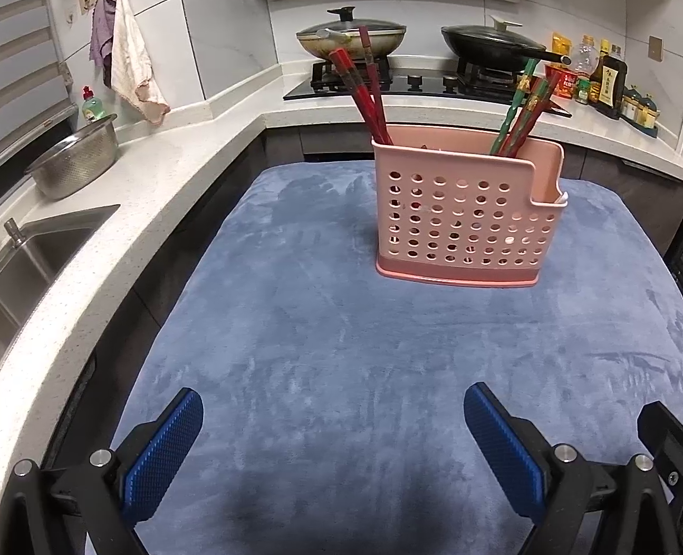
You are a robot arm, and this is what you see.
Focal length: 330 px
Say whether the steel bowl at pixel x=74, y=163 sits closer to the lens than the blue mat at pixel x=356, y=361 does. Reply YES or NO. NO
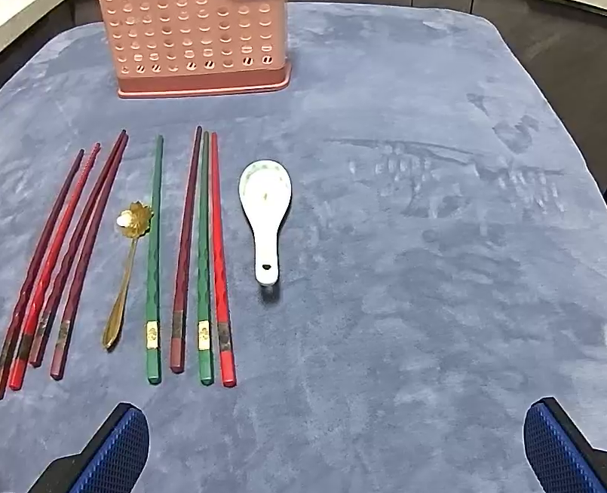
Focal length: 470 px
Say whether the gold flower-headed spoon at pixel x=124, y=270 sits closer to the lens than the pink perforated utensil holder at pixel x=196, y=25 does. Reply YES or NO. YES
